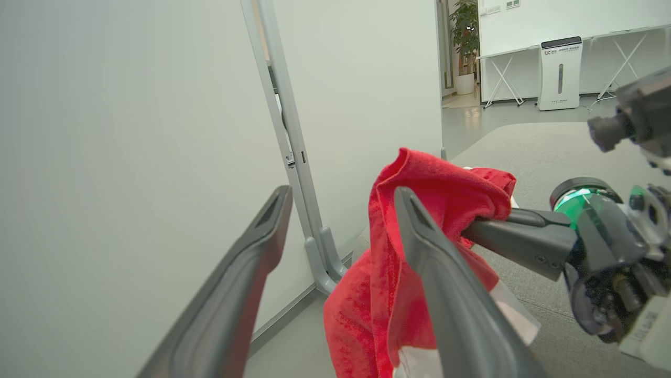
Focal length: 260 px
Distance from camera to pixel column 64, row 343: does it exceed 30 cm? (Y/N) Y
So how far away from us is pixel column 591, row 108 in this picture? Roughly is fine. approx. 229 cm
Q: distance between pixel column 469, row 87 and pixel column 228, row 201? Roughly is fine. approx. 502 cm
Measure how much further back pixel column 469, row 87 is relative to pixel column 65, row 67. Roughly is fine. approx. 414 cm
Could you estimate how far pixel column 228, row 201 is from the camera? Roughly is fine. approx. 59 cm
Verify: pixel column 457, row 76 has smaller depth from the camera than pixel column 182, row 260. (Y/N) N
